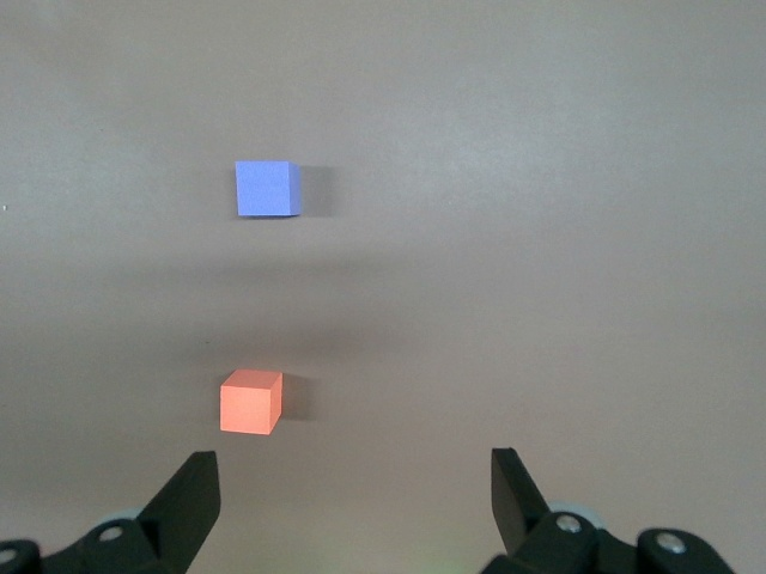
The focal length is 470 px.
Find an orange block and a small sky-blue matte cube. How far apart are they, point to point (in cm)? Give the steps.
Orange block: pixel (251, 394), depth ~ 56.3 cm
Small sky-blue matte cube: pixel (267, 184), depth ~ 51.3 cm
Difference across the image ~ 24.6 cm
Depth difference = 56.3 - 51.3 = 5.0 cm
Total distance = sqrt(difference across the image**2 + depth difference**2) = sqrt(24.6**2 + 5.0**2) = 25.1 cm
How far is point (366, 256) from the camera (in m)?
0.586
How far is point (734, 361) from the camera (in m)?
0.599
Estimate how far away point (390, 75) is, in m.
0.543
